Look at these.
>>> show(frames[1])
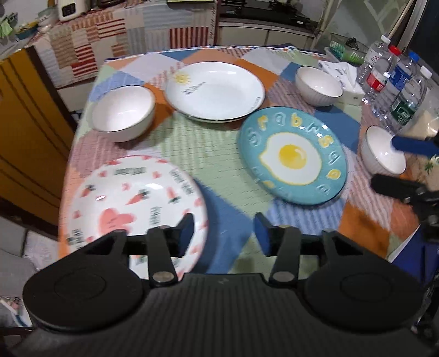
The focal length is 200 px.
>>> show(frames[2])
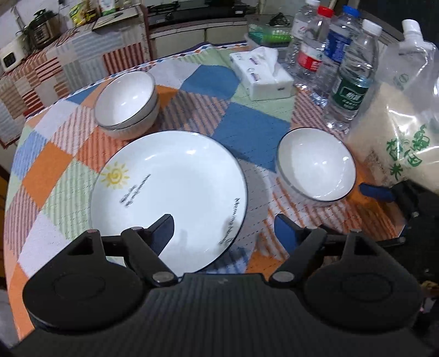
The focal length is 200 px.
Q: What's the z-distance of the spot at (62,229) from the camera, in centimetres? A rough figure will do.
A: Roughly 25 cm
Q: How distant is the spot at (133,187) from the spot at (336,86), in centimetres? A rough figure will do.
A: Roughly 36 cm
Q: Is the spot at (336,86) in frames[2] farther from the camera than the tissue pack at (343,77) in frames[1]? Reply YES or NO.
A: NO
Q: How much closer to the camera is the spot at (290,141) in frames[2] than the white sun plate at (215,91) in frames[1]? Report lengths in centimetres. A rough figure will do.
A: 13 cm
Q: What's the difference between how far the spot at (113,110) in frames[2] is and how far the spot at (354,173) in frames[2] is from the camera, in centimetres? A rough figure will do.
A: Roughly 8 cm
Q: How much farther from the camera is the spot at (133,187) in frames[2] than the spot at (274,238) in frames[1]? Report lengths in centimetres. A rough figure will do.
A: 16 cm
